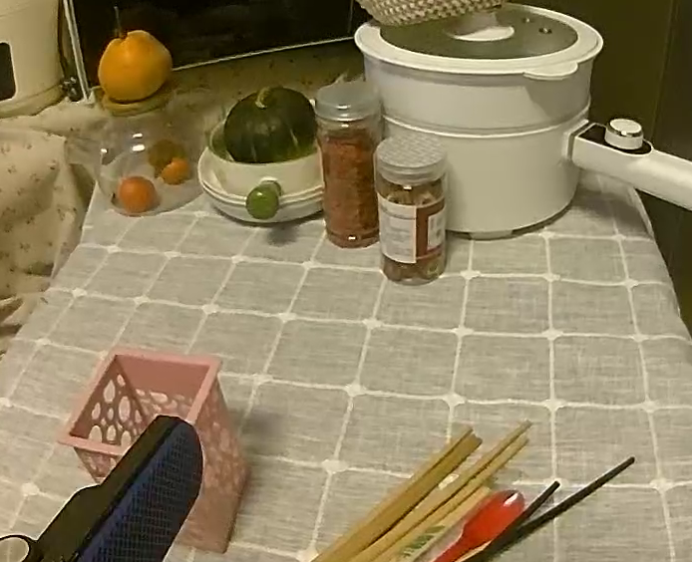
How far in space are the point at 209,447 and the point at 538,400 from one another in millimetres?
231

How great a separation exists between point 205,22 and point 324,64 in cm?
17.6

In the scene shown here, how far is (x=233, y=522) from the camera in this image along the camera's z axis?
1.198ft

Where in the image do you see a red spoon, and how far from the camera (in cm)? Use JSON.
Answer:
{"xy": [491, 519], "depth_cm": 34.0}

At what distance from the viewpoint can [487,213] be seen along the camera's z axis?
0.547 metres

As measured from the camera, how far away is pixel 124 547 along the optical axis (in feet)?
0.276

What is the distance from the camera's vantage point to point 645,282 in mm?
495

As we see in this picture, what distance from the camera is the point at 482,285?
520 mm

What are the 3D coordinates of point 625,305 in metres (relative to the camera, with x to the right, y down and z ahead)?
(0.232, 0.023, 0.476)

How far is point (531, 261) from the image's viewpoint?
1.758ft

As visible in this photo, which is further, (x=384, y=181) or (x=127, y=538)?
(x=384, y=181)

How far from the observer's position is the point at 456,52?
0.507 m

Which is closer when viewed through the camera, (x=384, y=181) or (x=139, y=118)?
(x=384, y=181)

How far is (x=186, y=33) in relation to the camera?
26.10 inches

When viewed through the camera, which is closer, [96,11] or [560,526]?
[560,526]

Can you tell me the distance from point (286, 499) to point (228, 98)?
530 mm

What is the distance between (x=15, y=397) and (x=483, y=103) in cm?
46.1

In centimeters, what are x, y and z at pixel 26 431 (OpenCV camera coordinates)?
(-25.7, 12.0, 43.0)
